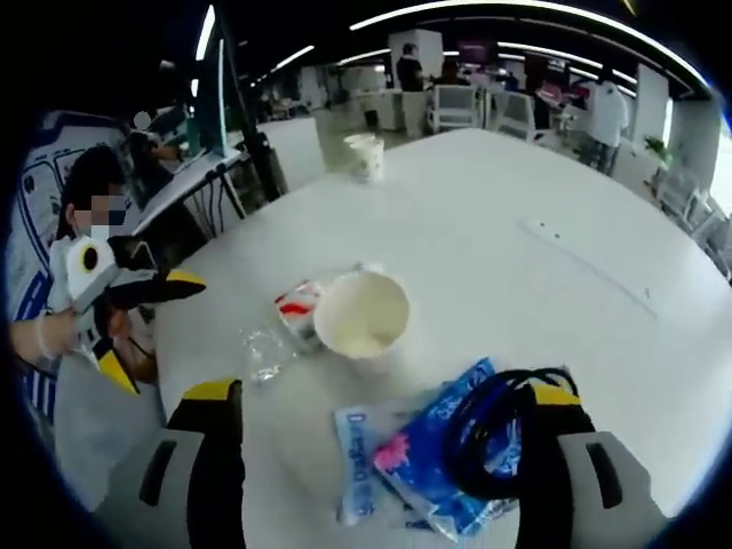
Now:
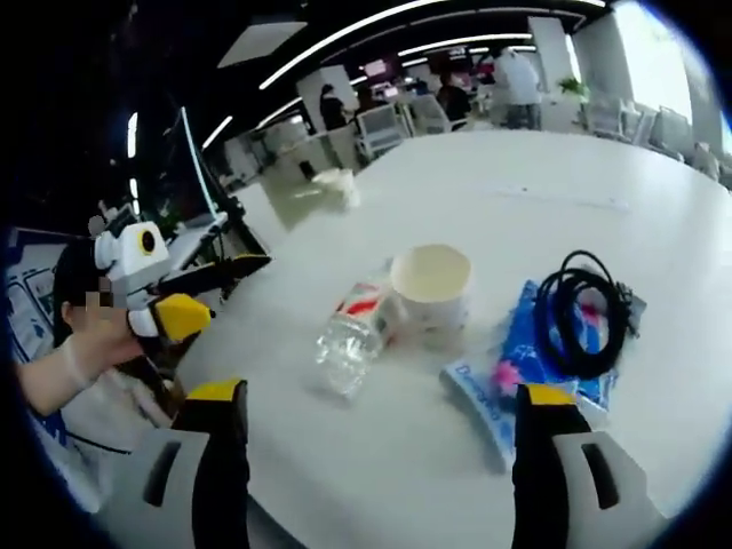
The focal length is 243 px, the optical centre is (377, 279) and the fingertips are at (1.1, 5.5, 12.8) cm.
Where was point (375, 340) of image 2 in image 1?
[298, 345]
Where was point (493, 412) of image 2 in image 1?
[361, 471]
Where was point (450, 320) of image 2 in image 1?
[370, 368]
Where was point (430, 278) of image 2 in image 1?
[362, 319]
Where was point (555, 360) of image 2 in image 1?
[448, 467]
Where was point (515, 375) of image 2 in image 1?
[401, 453]
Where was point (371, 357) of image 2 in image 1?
[291, 356]
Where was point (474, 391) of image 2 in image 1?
[350, 445]
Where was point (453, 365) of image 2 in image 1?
[349, 410]
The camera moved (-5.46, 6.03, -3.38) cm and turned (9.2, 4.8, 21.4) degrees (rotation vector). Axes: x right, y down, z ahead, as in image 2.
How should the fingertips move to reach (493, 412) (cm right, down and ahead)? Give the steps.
Match in image 1: (361, 471)
Lens distortion: too large to triangulate
Depth ≈ 15.0 cm
Right of the camera ≈ 8.9 cm
Down from the camera ≈ 10.2 cm
From the fingertips = (right, down, depth) − fingertips = (8.9, 10.2, 15.0) − (1.1, 5.5, 12.8) = (7.8, 4.7, 2.2) cm
Would closing now pinch that exact spot? no
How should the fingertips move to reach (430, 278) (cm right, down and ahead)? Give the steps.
Match in image 1: (362, 319)
Lens distortion: small
Without the rotation = (362, 319) rotated by (-9.2, -4.8, -21.4) degrees = (365, 367)
Disparity in y = 367 − 278 = 89 px
Pixels from centre = 367 − 279 = 88 px
Depth = (focal length × move down − pixels from centre × move ahead) ÷ disparity = (243 × 6.03 − 88 × (-3.38)) ÷ 89 = (1465.29 − (-297.44)) ÷ 89 = 1762.73 ÷ 89 = 19.8 cm
Right of the camera = (x − centre x) × depth ÷ focal length = (430 − 377) × 19.8 ÷ 243 = 4.3 cm
Down from the camera = (y − centre y) × depth ÷ focal length = (278 − 279) × 19.8 ÷ 243 = -0.1 cm
From the fingertips = (right, down, depth) − fingertips = (4.3, -0.1, 19.8) − (1.1, 5.5, 12.8) = (3.2, -5.6, 7.0) cm
Would closing now pinch that exact spot? no
